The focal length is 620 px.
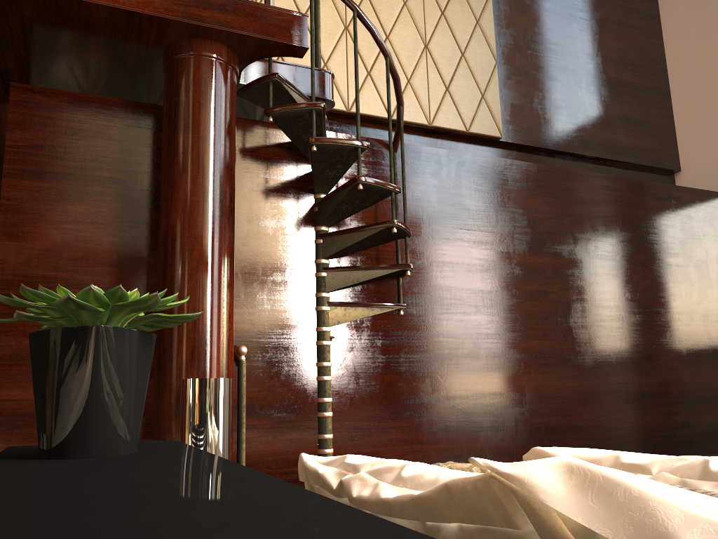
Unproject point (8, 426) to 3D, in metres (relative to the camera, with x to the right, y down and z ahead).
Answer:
(-1.35, 0.61, 2.40)

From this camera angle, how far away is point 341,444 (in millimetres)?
2942

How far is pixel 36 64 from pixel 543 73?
354cm

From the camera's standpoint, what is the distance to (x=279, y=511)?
1.13ft

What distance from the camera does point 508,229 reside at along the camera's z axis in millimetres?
3603

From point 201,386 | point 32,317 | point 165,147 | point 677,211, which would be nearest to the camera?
point 32,317

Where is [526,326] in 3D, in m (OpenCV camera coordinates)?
(0.95, 0.32, 3.52)

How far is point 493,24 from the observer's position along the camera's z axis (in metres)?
4.67

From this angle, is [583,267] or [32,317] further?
[583,267]

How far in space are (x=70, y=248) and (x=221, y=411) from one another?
1.78 metres

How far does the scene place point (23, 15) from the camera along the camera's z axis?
242 cm

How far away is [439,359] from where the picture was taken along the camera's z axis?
3.25 metres

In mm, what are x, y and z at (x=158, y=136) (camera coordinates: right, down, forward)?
(-921, -612, 2862)

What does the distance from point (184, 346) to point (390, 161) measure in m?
1.27

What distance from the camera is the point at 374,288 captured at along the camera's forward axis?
3174 millimetres

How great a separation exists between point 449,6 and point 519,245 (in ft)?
6.48

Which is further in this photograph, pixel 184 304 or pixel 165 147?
pixel 165 147

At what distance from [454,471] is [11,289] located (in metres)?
2.41

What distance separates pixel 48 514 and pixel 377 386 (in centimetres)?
277

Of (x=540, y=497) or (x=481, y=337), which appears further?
(x=481, y=337)

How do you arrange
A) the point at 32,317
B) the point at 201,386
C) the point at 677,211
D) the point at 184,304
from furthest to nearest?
the point at 677,211 → the point at 184,304 → the point at 201,386 → the point at 32,317

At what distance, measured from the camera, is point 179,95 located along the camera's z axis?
2.58m

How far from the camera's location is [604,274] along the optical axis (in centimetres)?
385
